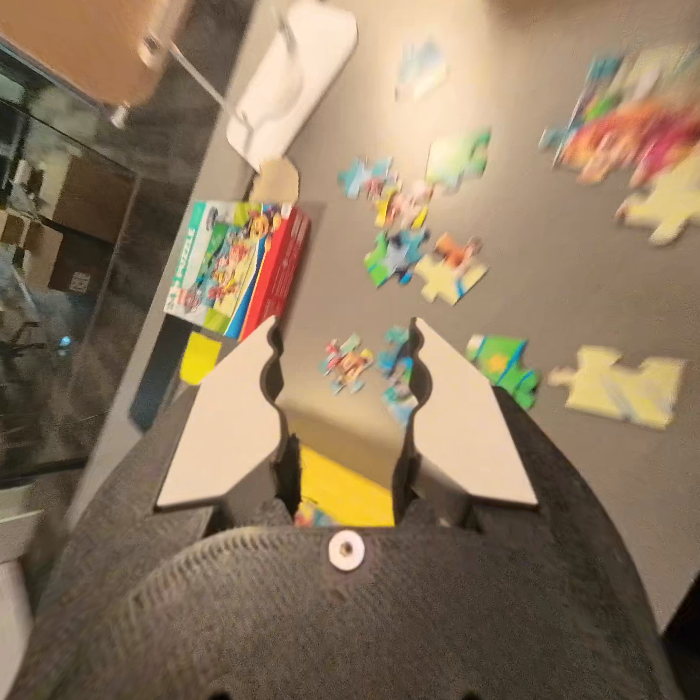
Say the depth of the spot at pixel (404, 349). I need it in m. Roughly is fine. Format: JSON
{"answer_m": 0.31}

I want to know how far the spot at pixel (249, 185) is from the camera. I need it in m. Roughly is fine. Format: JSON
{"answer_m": 0.47}

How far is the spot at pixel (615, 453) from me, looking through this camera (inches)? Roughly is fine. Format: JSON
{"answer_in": 8}

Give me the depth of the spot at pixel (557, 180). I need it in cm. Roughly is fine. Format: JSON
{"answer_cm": 26}

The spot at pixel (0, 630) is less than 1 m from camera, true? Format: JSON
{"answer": false}

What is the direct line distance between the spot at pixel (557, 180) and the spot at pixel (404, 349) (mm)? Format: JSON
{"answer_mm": 198}

